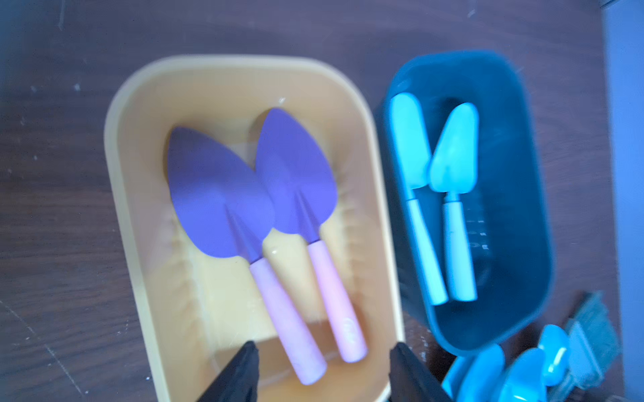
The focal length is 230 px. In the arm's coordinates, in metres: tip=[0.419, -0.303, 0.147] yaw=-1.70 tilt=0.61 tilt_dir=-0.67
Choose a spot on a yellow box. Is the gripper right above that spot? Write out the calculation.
Yellow box: at (119, 181)
Where the gripper would land: (280, 278)
Offset right in the image ≈ -0.094 m
Offset up in the image ≈ 0.067 m
Image right, in the arm's axes = (cos(yaw), sin(yaw)) = (cos(-1.70), sin(-1.70)) = (-0.129, -0.992)
Image up, in the arm's axes = (-sin(yaw), cos(yaw)) = (0.992, -0.129)
Move = offset right × image right + offset up × image up = -0.094 × (-0.129, -0.992) + 0.067 × (0.992, -0.129) = (0.079, 0.085) m
New position = tip + move = (0.419, -0.303) + (0.079, 0.085) = (0.498, -0.218) m
Length of the move = √(0.079² + 0.085²) = 0.116 m
Lined up (within 0.02 m)? 0.116 ≥ 0.02, so no
